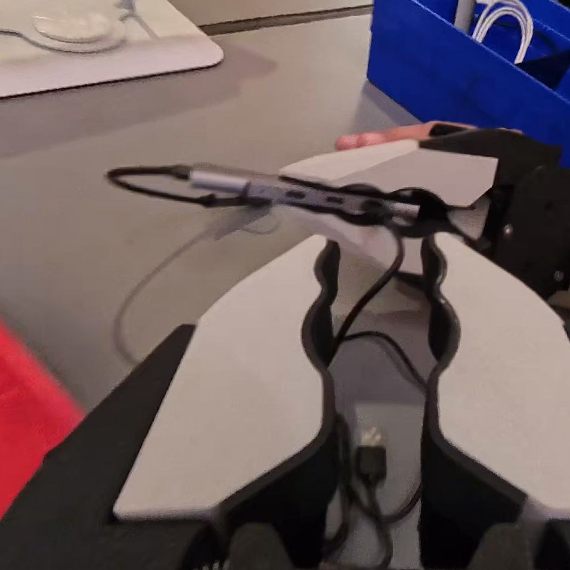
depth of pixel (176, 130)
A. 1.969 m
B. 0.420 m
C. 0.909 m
B
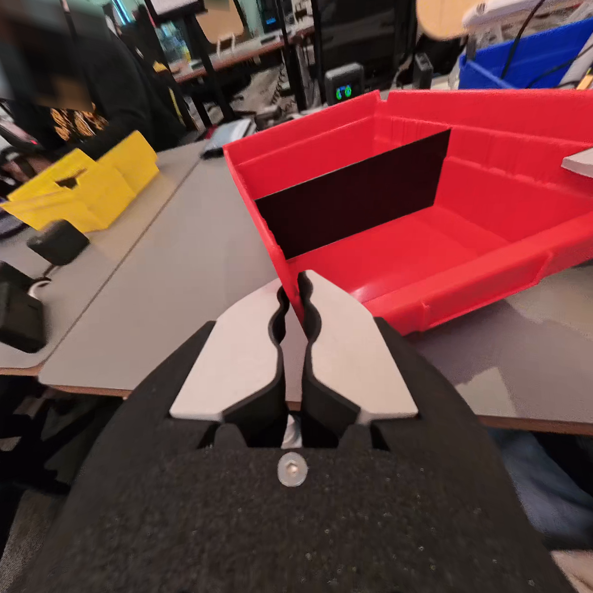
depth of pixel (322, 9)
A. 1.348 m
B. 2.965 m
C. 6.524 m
A
